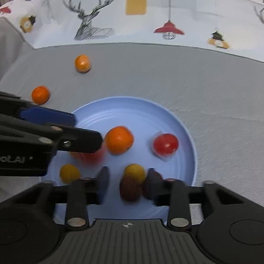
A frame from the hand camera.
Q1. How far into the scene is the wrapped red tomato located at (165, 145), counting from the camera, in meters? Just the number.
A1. 0.211

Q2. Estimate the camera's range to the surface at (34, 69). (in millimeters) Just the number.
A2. 380

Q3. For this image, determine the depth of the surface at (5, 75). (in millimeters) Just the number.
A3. 379

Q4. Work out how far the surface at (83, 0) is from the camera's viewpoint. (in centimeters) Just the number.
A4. 43.4

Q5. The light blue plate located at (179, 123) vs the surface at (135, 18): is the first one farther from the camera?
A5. No

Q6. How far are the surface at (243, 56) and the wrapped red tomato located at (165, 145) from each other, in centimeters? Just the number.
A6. 35.1

